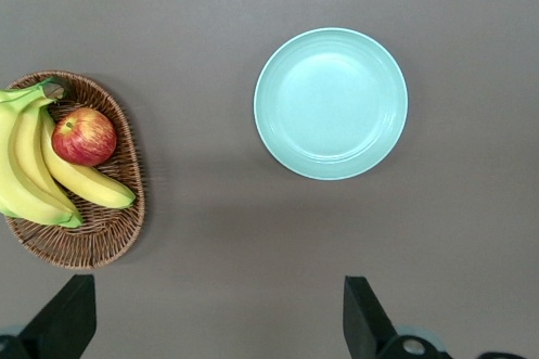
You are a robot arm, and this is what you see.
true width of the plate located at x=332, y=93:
7.7 inches
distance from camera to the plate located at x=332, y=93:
22.0 inches
